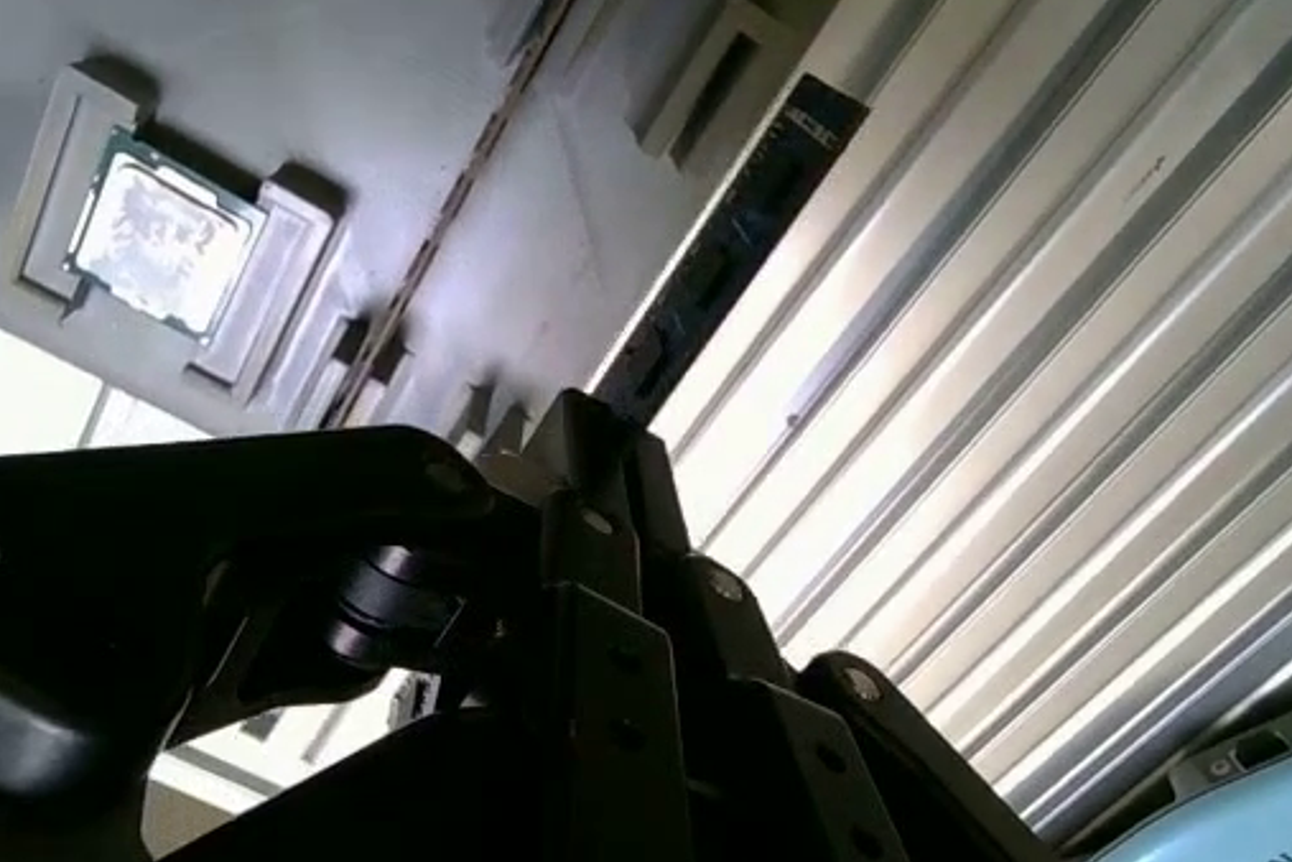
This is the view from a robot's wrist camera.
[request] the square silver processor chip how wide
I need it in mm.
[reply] Roughly 36 mm
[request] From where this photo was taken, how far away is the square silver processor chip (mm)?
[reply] Roughly 229 mm
